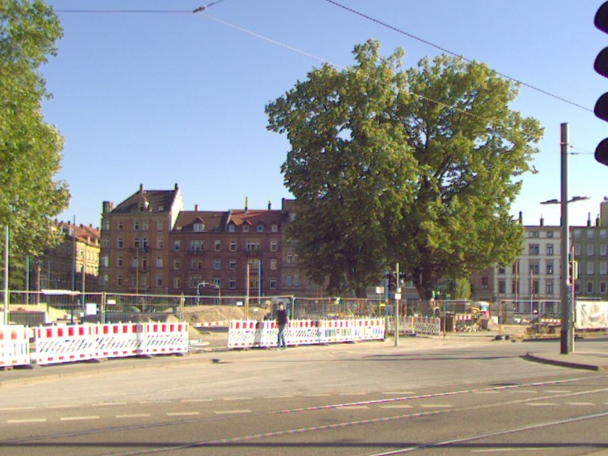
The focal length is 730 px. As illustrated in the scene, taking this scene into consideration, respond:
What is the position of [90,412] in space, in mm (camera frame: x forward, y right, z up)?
(9669, -2894, -2392)

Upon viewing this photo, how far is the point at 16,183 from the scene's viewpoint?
32.6 metres

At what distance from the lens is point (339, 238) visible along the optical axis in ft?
173

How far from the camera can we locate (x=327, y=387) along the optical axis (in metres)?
12.6

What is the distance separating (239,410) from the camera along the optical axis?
385 inches

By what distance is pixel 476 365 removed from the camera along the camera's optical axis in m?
17.8

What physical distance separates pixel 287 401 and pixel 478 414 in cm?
282

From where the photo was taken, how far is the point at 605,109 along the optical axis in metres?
4.59

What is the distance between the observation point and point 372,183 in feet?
162

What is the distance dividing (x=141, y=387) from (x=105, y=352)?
979 centimetres

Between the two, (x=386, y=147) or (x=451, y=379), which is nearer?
(x=451, y=379)

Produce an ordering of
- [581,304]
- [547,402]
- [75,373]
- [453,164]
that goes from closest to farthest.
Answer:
[547,402], [75,373], [581,304], [453,164]

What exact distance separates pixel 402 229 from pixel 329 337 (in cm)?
2277

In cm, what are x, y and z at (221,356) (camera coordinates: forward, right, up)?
(2229, -256, -384)

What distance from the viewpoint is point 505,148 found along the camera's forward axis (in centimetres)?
5981

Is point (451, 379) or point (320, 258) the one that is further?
point (320, 258)

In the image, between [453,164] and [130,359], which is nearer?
[130,359]

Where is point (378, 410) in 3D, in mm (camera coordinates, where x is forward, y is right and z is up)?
(9999, 1041, -2464)

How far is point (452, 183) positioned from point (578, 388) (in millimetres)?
44194

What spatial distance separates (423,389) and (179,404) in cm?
434

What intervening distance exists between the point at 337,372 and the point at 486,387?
12.3ft

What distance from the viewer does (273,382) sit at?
13.5m

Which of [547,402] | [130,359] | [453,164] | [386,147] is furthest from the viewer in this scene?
[453,164]
